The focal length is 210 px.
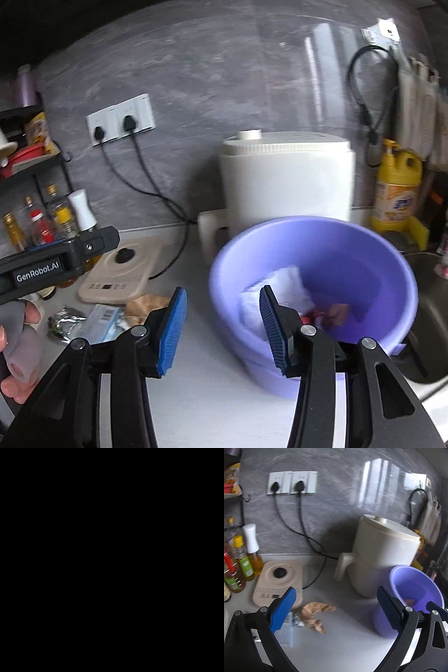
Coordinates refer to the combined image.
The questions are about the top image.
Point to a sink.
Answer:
[446,303]

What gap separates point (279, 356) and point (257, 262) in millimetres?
185

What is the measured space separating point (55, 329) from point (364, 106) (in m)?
0.821

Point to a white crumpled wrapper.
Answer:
(277, 292)

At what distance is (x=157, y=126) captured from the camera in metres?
0.432

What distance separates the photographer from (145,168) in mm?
479

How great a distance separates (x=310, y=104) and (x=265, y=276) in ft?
1.273

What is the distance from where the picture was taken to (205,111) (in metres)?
0.416

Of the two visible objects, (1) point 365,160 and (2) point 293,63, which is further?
(1) point 365,160

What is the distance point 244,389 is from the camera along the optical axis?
21.4 cm

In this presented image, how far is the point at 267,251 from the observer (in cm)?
25.5

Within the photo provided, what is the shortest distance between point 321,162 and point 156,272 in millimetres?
400

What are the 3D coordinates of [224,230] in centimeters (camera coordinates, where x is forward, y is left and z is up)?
(41.7, -0.2, -1.3)

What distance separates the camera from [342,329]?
22.4 centimetres

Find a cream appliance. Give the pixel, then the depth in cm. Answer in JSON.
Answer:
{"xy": [285, 179], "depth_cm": 24.6}

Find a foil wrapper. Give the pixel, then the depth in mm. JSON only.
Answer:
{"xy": [65, 321], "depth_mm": 294}

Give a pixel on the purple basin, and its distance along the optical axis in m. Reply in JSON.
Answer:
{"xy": [390, 286], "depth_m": 0.161}

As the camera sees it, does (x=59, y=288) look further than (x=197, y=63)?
Yes

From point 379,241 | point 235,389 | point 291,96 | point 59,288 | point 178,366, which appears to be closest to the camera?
point 379,241

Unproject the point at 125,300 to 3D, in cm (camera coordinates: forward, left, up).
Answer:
(35.7, 19.0, -14.6)

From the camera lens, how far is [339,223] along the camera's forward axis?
23.2cm

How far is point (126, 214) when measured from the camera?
1.775ft
